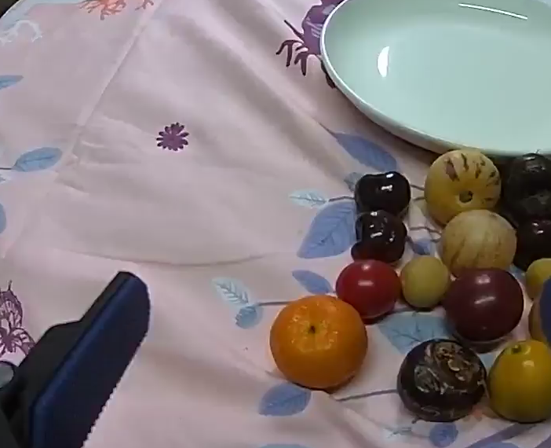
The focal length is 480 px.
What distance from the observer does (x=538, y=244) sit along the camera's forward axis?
0.242m

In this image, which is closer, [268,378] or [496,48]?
[268,378]

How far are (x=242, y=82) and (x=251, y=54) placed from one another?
0.038 metres

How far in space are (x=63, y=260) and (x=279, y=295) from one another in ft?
0.445

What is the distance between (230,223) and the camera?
29.6 centimetres

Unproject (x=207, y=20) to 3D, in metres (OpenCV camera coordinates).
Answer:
(-0.073, -0.201, 0.452)

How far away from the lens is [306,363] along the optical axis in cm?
21.2

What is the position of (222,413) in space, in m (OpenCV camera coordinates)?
(-0.027, 0.091, 0.219)

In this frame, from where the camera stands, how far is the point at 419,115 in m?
0.334

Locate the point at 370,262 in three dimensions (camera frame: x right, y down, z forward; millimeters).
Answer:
(48, 20, 243)

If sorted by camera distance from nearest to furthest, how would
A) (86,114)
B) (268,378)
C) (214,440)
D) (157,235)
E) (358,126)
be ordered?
(214,440)
(268,378)
(157,235)
(358,126)
(86,114)

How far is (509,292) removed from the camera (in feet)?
0.698

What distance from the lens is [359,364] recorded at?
21.8 centimetres

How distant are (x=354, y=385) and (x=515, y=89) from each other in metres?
0.272

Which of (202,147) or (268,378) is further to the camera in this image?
(202,147)

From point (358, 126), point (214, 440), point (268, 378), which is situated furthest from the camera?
point (358, 126)

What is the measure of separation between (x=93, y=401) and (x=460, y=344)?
0.583ft

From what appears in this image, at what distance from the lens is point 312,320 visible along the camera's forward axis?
0.218 metres

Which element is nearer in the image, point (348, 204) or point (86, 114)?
point (348, 204)

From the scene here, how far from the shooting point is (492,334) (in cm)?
21.2

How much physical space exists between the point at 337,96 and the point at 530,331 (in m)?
0.222

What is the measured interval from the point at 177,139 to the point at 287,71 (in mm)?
112

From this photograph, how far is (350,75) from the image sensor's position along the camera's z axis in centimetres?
35.3
